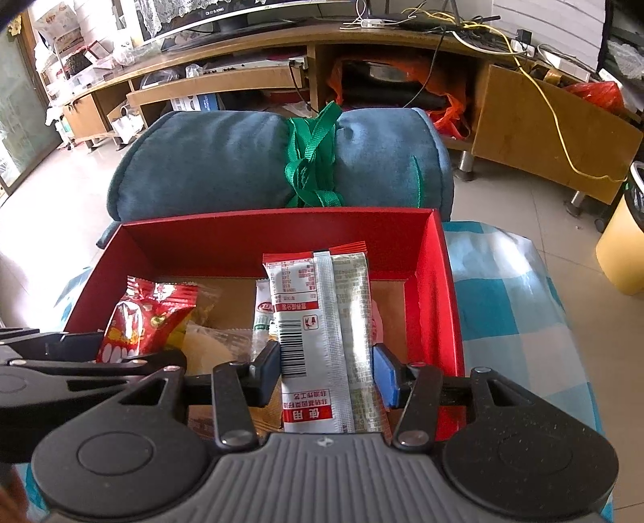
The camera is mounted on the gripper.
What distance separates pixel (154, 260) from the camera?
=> Approx. 26.3 cm
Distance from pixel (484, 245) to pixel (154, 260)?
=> Approx. 31.9 cm
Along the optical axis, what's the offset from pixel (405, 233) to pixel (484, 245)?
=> Approx. 4.2 cm
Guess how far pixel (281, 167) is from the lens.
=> Approx. 27.3 cm
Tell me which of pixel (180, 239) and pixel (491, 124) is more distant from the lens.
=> Pixel (491, 124)
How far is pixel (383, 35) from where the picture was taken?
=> Approx. 47.6 cm
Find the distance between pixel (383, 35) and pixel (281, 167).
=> Approx. 49.3 cm
